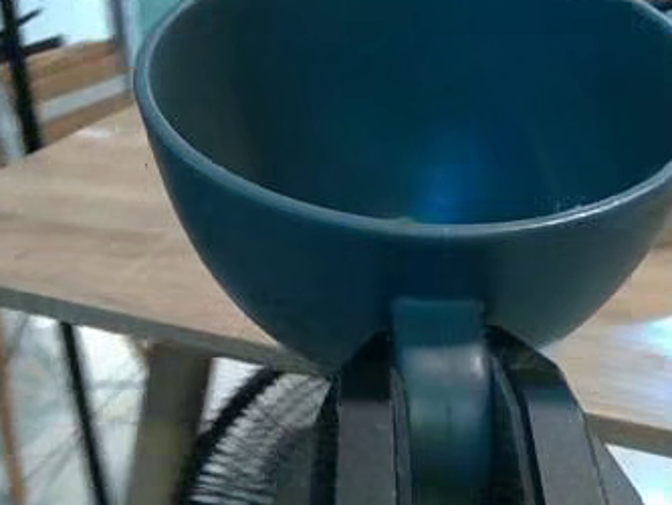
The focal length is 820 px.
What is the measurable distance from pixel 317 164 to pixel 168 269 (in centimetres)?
27.6

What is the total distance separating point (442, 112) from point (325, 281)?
0.263ft

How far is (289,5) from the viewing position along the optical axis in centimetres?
15.9

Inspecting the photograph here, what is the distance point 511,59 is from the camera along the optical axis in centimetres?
16.6

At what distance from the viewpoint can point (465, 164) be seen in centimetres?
17.8

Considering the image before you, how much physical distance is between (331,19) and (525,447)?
11.0 centimetres

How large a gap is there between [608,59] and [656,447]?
0.670 feet

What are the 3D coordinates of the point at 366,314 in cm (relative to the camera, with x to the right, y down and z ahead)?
(0.4, 0.8, 10.9)

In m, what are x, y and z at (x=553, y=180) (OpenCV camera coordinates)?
(0.044, -0.015, 0.166)

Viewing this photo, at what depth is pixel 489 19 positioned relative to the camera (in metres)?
0.165

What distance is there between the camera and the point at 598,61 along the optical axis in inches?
5.99

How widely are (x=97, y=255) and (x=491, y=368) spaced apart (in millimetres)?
400

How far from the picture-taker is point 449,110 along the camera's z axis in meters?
0.175

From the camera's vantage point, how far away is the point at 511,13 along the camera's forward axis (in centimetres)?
16.3

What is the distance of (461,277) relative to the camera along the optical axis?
10.1cm

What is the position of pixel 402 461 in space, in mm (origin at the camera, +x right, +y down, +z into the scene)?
(6, 19, 75)

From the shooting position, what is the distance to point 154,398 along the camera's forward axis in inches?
23.30

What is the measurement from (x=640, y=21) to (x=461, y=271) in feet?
0.227
